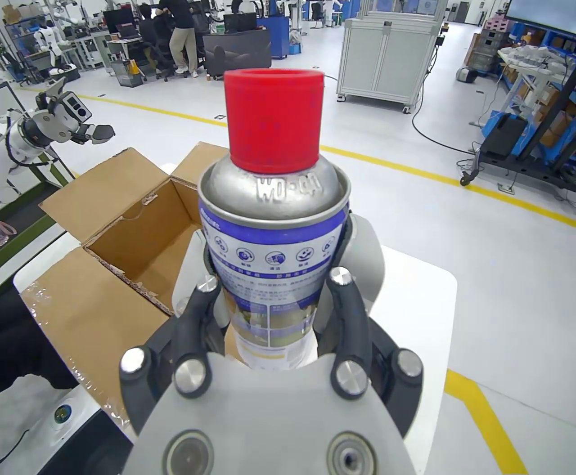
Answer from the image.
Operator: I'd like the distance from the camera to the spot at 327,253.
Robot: 8.7 centimeters from the camera.
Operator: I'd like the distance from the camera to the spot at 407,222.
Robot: 136.3 centimeters from the camera.
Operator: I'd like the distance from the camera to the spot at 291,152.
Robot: 7.0 centimeters from the camera.
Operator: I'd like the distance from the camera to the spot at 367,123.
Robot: 226.1 centimeters from the camera.
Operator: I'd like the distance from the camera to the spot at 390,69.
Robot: 218.0 centimeters from the camera.
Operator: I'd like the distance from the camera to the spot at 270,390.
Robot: 5.6 centimeters from the camera.
